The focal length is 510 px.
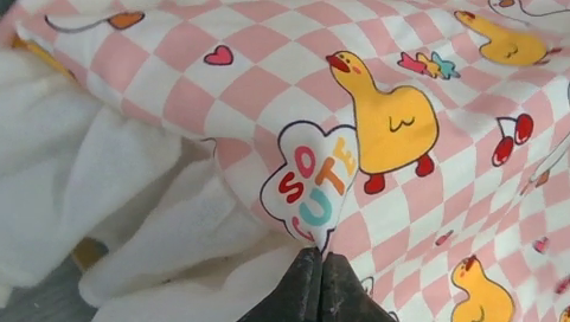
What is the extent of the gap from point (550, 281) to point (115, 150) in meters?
0.220

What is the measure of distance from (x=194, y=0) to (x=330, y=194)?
0.430 ft

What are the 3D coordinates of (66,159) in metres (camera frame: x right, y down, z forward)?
(-0.086, 0.000, 0.211)

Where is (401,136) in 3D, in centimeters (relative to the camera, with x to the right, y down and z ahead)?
(4.0, -0.8, 17.3)

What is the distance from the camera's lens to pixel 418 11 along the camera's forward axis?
226mm

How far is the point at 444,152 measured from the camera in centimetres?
17.8

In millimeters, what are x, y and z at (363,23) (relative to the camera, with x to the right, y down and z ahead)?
(32, -55, 208)

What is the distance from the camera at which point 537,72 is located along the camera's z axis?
212 millimetres

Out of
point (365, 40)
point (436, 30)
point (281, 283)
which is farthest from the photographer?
point (436, 30)

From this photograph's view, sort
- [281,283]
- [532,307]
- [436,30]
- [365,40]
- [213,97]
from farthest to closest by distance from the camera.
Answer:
[532,307] → [436,30] → [365,40] → [213,97] → [281,283]

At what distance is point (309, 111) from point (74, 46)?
0.315 feet

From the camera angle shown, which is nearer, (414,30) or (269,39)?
(269,39)

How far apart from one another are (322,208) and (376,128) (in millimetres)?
34

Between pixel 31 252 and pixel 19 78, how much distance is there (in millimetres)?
68

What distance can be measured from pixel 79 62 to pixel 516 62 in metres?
0.179

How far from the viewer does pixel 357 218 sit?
0.162 metres

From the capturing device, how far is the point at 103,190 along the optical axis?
8.03 inches

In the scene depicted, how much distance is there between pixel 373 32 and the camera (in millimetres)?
207

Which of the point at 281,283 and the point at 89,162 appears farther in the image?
the point at 89,162

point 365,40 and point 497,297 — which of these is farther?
point 497,297

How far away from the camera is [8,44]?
0.717 ft

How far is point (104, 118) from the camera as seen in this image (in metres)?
0.204

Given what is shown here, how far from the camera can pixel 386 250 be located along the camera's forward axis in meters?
0.170
